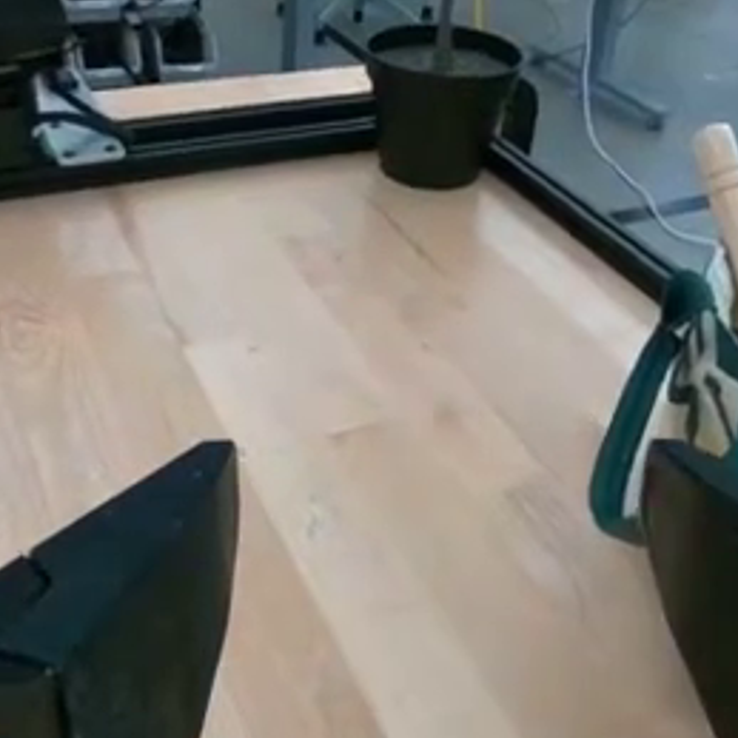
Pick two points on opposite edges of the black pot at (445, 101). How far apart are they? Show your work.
True size ≈ 9.6 cm
Edge pixels: (377, 105), (505, 105)
Apparent size = 505 - 377 = 128 px
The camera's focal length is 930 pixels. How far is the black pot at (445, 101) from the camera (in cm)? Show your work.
Distance = focal length * true size / apparent size = 930 * 9.6 / 128 = 69.8 cm
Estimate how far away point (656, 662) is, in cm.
37.8
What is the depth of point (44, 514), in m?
0.42
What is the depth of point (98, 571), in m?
0.07
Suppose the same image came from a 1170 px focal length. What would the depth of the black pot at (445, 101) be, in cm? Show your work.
Distance = focal length * true size / apparent size = 1170 * 9.6 / 128 = 87.8 cm
